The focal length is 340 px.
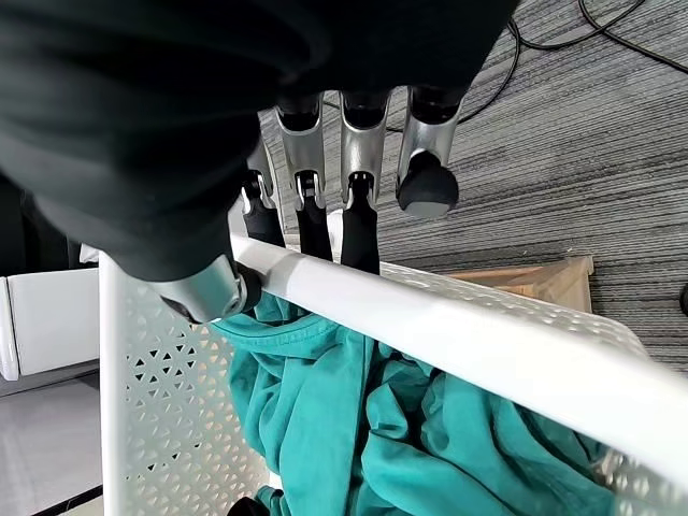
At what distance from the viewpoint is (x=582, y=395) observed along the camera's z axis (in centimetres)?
5.9

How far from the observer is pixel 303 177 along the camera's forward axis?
0.138 metres

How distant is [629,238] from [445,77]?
53.4 cm

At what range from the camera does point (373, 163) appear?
0.138 meters

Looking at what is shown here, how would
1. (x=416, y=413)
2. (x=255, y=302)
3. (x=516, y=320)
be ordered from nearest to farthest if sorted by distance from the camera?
(x=516, y=320) < (x=255, y=302) < (x=416, y=413)

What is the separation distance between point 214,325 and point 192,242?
0.154 metres

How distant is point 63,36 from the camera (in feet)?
0.121

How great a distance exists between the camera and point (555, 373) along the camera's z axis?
62mm

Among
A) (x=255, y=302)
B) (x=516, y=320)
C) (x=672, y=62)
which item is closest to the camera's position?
(x=516, y=320)

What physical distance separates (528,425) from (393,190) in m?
0.609

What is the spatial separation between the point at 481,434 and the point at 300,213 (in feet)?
0.377

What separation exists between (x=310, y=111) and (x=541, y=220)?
52.4 centimetres

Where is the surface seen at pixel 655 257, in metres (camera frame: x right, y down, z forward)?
(0.423, -0.019, 0.439)

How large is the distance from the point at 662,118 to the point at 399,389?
1.736 ft

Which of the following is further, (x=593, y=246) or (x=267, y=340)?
(x=593, y=246)

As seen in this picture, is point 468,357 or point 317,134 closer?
point 468,357

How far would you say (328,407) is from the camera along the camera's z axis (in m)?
0.180

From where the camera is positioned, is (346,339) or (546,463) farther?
(346,339)

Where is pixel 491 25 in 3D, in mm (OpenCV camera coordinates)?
(30, -46, 63)

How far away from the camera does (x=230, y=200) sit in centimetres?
6.3

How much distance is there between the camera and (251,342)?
0.660ft

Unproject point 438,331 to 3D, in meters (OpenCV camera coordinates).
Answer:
(0.024, 0.013, 0.074)

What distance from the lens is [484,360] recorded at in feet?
0.223
